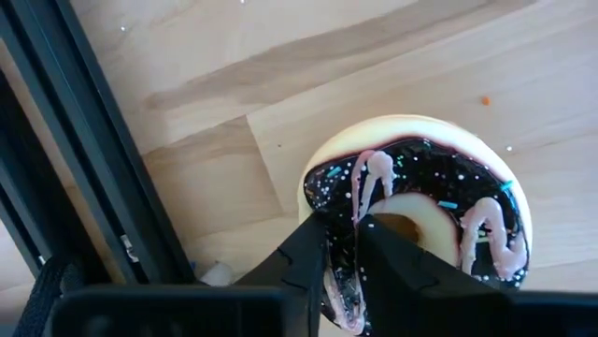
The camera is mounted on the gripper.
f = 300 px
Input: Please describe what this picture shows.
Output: Black gripper fingers reach over a donut with dark icing, pink drizzle and sprinkles on a light wooden surface, with black rails on the left.
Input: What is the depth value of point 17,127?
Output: ~5.4 inches
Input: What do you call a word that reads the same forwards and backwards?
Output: A word that reads the same in both directions is called a palindrome.
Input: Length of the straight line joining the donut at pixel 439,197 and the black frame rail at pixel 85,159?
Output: ~5.3 inches
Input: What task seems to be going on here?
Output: Picking up a donut
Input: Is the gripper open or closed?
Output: The gripper looks mostly closed, with its fingertips close together.
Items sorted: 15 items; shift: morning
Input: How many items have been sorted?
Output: 15 items have been sorted.
